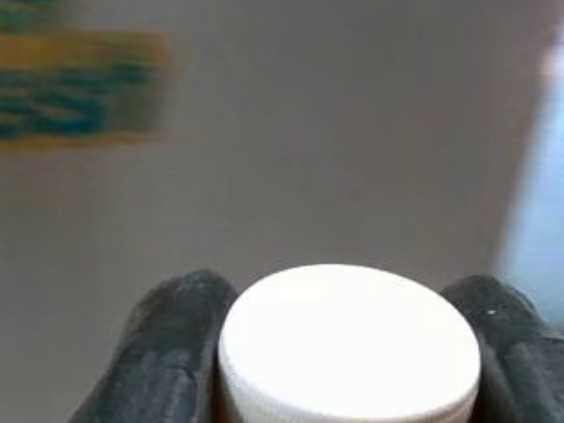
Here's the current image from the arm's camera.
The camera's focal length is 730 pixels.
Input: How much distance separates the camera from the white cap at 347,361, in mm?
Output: 72
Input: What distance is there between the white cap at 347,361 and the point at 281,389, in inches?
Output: 0.3
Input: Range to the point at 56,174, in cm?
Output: 28.9
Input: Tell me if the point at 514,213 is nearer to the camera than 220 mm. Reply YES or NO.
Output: NO
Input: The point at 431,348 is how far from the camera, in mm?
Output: 74
